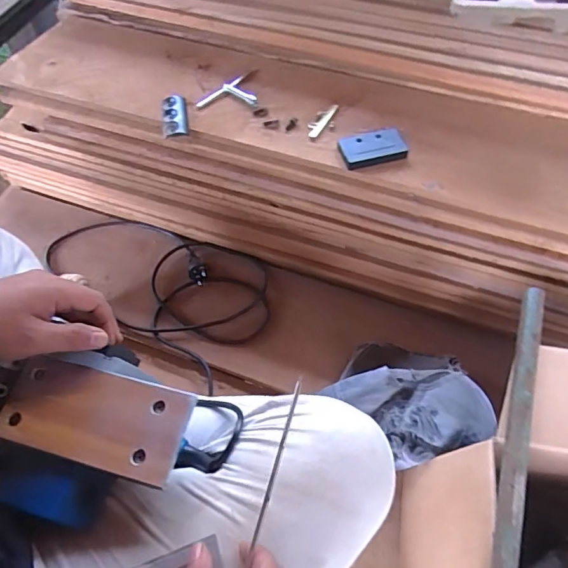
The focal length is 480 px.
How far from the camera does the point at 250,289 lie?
2.485 feet

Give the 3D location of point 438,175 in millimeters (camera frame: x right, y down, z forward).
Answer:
(193, -135, 600)

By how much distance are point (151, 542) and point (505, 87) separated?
2.245 ft

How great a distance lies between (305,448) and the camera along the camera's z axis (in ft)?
1.317

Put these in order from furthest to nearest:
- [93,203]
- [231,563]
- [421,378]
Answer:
1. [93,203]
2. [421,378]
3. [231,563]

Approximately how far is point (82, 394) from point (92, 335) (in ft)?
0.168

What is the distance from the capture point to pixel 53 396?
0.410 metres

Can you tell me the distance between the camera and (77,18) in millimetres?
815

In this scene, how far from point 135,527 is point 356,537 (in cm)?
17.8

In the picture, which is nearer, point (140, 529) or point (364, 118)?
point (140, 529)

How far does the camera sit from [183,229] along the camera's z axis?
792 mm

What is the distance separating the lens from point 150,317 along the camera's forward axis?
2.428 ft

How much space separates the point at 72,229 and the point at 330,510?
26.69 inches

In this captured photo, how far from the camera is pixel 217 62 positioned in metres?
0.765

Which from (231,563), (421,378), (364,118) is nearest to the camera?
(231,563)

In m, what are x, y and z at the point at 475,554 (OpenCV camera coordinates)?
(0.172, 0.243, 0.431)

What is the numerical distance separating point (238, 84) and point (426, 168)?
0.292 meters

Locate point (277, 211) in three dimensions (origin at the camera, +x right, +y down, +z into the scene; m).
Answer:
(-0.009, -0.104, 0.691)

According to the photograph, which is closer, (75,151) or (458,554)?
(458,554)

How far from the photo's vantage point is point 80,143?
711mm

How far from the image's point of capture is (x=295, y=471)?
38.9 centimetres

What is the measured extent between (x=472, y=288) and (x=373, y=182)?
21.1 cm
